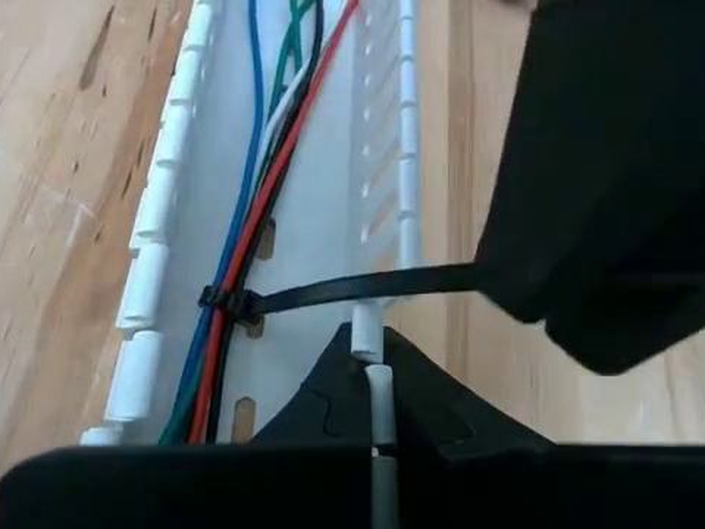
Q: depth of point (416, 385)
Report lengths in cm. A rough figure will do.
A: 8 cm
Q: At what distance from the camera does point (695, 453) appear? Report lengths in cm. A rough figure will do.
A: 4 cm
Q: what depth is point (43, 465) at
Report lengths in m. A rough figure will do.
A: 0.03 m
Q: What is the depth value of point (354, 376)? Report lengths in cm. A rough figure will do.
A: 8 cm
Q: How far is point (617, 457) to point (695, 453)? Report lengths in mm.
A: 6 mm
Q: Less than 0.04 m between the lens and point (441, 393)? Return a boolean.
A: False
